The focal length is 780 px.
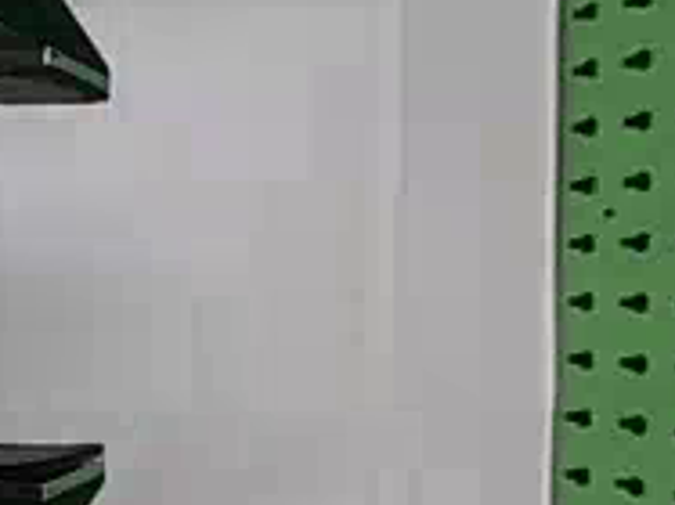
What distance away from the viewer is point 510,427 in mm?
616

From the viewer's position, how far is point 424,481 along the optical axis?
0.549 meters

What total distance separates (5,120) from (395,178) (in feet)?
0.816

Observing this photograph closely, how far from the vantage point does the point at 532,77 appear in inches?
25.38

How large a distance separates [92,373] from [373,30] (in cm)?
28.4

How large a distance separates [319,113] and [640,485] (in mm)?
396

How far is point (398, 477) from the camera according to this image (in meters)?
0.531

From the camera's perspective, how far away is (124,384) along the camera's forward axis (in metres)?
0.404

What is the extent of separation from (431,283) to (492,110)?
0.153 m

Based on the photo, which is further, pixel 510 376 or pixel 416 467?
pixel 510 376

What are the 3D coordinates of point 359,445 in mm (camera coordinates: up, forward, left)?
(-126, 509, -15)

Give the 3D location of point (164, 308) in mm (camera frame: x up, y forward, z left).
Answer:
(-29, 420, 88)

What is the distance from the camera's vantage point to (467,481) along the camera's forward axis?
0.579m

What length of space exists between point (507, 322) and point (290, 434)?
222mm

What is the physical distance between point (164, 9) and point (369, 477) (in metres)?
0.312

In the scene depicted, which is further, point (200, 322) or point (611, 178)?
point (611, 178)

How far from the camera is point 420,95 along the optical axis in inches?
21.78

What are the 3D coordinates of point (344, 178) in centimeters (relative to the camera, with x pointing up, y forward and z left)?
(4.7, 50.5, -0.6)

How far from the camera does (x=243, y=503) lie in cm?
44.9

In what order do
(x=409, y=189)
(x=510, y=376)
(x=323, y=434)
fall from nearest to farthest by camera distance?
(x=323, y=434)
(x=409, y=189)
(x=510, y=376)

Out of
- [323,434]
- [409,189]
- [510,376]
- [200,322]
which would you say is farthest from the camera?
[510,376]

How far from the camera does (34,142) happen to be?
0.380 m
